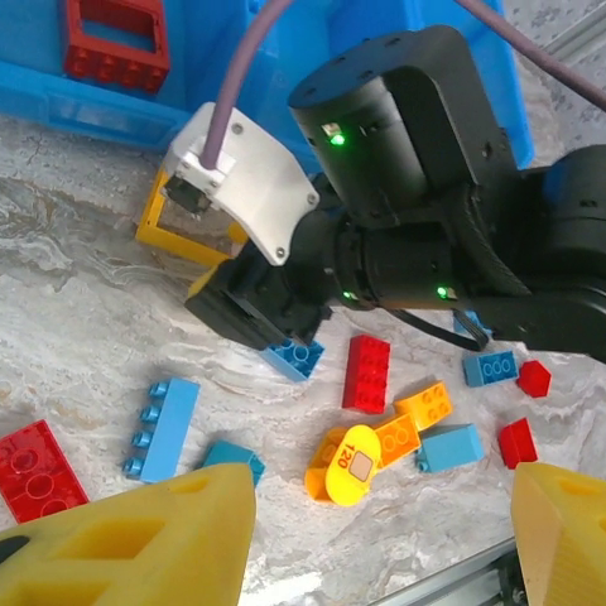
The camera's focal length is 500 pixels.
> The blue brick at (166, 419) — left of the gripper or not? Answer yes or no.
yes
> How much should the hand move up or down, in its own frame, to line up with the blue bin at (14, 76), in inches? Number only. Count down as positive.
-2.7
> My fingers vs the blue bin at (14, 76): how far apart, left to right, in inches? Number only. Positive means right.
-8.1
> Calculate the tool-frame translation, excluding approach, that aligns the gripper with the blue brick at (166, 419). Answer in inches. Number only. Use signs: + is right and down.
[-5.2, 4.8]
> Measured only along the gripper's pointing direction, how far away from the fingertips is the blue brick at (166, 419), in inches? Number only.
6.8
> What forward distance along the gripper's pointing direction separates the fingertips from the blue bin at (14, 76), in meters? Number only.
0.229
